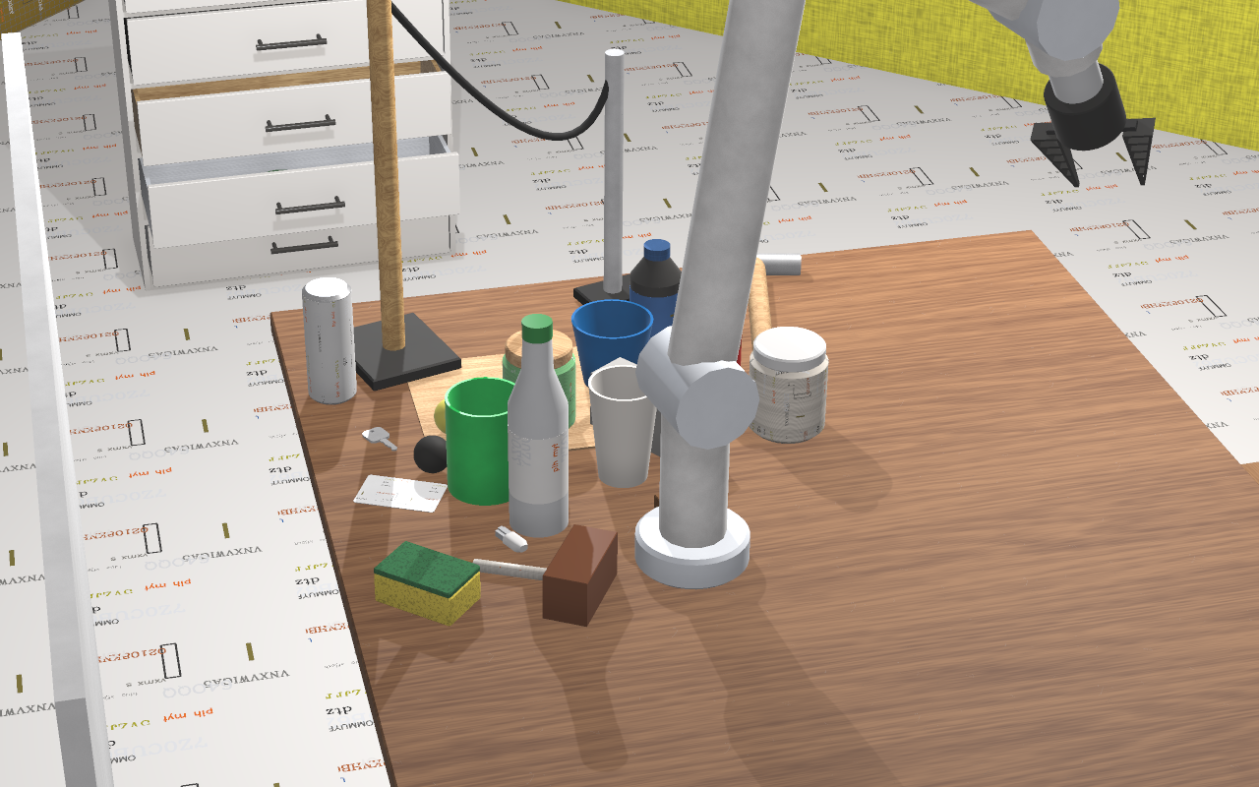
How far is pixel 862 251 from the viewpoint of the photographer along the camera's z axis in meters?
2.970

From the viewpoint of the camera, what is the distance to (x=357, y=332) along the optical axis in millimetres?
2739

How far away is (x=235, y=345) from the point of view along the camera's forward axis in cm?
437.5

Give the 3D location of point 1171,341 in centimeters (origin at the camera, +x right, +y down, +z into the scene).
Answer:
(99.9, -9.5, 442.6)

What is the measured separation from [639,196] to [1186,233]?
110.4 centimetres

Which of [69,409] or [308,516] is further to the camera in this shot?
[69,409]

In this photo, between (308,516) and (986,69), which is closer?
(308,516)

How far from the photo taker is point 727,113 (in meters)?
2.132

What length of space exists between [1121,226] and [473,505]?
8.781ft

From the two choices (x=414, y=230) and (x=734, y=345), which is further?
(x=414, y=230)

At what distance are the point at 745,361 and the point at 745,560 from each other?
42.4cm

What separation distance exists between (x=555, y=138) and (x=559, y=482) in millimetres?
482

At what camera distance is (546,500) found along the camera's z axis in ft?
7.846

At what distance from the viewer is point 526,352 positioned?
91.61 inches

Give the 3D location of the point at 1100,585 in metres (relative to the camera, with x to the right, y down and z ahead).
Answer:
(0.460, 0.188, 2.350)

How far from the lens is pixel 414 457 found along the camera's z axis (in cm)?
249.7

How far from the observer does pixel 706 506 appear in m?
2.315

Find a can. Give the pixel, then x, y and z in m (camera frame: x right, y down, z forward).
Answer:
[329, 340], at (-0.323, -0.057, 2.589)

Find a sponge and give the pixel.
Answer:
(427, 582)
